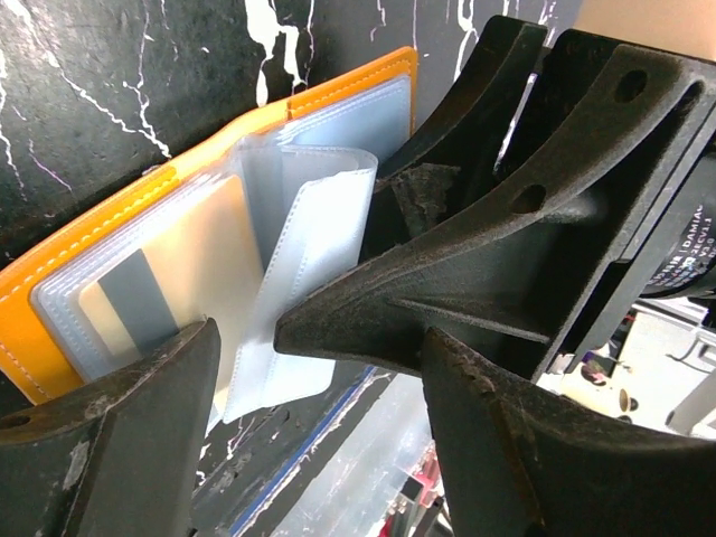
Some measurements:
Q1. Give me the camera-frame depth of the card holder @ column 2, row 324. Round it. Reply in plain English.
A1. Its depth is about 9 centimetres.

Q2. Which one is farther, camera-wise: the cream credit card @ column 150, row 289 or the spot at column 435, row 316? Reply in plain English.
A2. It would be the spot at column 435, row 316.

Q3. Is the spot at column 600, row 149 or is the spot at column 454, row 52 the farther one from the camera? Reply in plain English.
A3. Farther: the spot at column 454, row 52

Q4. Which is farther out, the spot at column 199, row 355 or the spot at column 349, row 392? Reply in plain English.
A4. I'd go with the spot at column 349, row 392.

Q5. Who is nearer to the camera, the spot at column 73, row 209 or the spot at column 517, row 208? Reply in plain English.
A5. The spot at column 73, row 209 sits closer.

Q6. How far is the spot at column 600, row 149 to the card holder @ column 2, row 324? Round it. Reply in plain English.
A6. They're about 14 centimetres apart.

